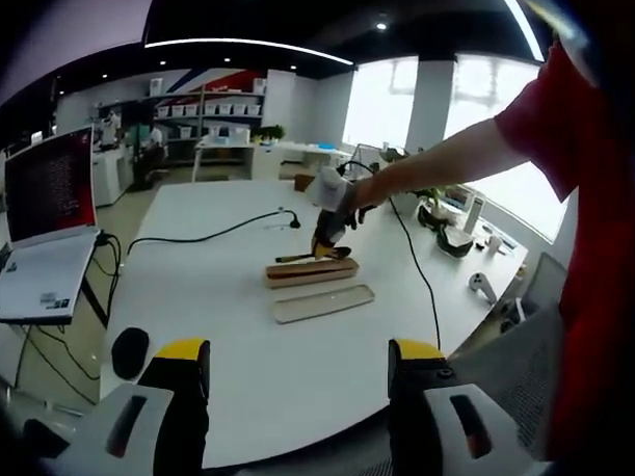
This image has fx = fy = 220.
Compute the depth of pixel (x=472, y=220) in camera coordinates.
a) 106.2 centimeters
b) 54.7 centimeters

a

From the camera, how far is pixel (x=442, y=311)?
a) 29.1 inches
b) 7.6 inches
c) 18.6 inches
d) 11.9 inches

c

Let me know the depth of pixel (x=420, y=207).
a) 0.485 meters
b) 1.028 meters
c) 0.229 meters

b

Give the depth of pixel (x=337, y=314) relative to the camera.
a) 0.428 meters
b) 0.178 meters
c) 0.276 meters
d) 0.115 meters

a

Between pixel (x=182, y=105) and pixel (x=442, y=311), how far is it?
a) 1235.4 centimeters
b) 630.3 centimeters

b

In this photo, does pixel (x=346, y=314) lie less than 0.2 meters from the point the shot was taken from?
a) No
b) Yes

a

